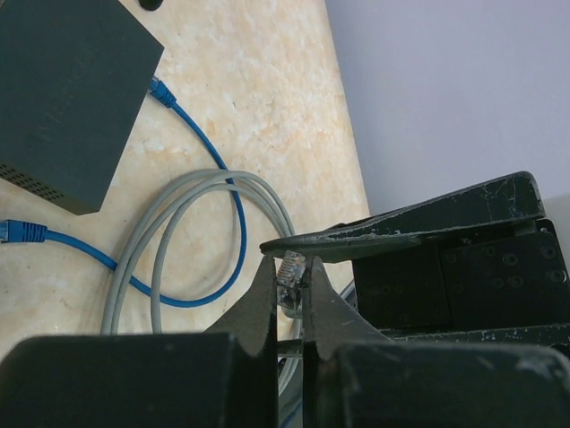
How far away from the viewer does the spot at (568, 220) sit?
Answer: 6.8in
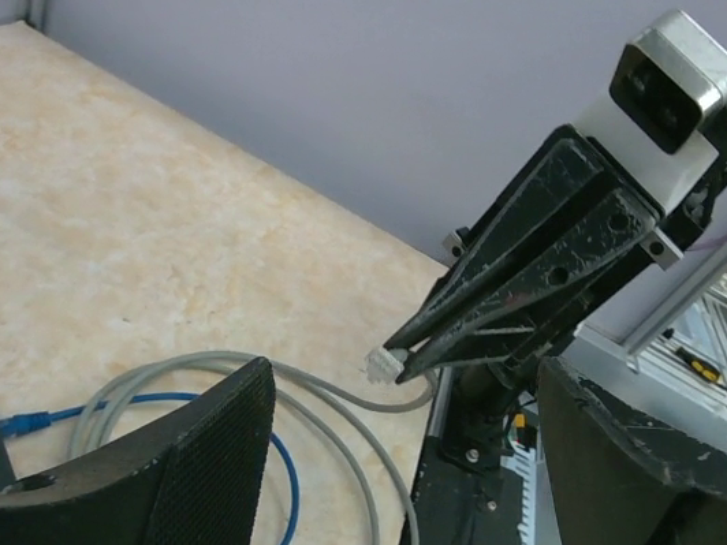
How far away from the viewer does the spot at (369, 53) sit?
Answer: 31.6in
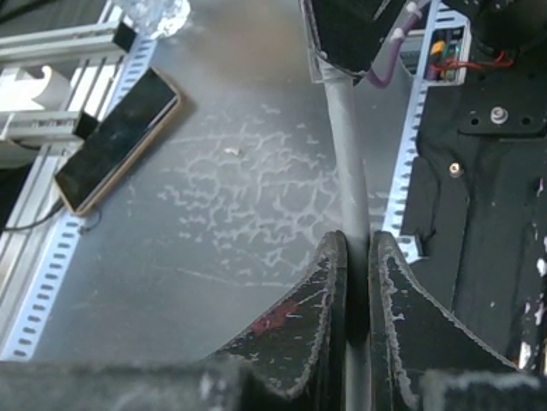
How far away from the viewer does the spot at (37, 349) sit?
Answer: 25.2in
